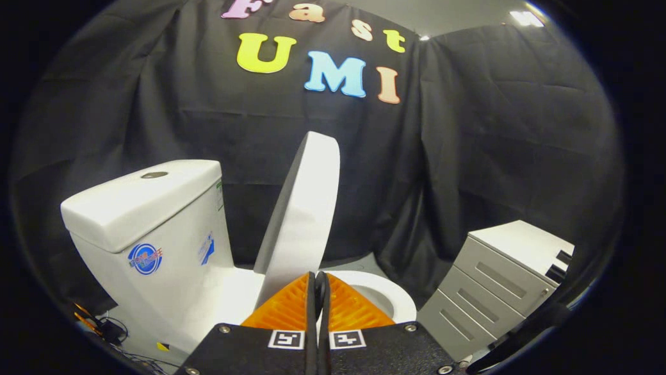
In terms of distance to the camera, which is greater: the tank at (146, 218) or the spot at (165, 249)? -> the spot at (165, 249)
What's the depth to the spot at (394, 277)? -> 108 cm
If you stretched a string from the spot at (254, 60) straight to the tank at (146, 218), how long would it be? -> 109 cm
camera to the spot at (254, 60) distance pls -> 85 cm
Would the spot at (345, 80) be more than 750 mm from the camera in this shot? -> yes
